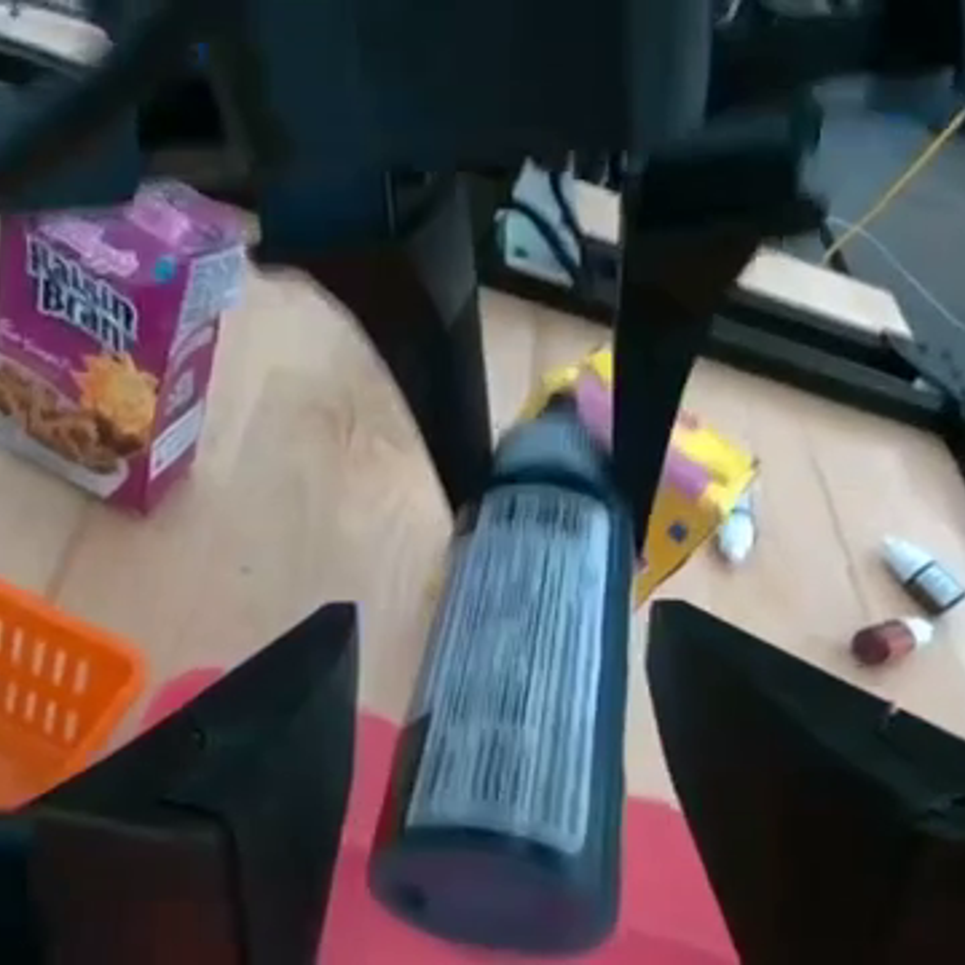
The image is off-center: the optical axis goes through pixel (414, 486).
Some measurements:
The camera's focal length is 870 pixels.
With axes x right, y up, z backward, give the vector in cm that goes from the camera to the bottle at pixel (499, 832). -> (1.0, -4.3, -10.9)
